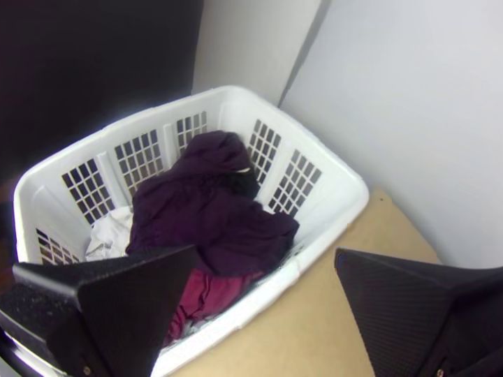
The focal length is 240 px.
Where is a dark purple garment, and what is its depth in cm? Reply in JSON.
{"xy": [197, 209], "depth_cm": 51.4}
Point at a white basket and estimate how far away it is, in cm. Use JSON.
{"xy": [314, 188], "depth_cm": 49.3}
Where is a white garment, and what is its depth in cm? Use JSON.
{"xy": [111, 230], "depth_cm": 46.6}
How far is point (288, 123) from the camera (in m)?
0.485
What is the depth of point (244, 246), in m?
0.473
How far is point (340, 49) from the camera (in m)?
0.501
